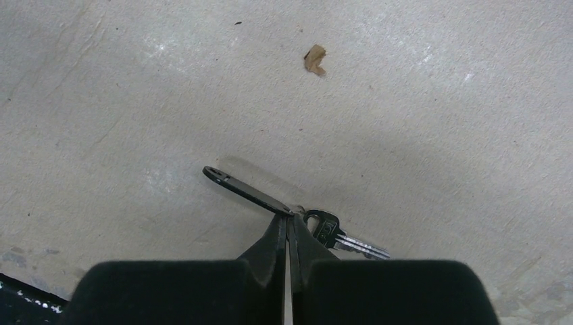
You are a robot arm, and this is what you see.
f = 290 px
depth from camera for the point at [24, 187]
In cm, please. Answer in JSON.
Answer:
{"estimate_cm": 15}
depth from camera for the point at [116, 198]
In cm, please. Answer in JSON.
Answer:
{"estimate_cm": 15}
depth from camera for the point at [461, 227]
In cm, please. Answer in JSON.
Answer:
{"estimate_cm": 16}
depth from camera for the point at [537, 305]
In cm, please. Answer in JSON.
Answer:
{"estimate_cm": 17}
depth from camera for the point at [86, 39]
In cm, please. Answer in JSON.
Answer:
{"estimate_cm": 14}
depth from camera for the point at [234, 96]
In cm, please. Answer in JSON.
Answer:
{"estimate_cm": 15}
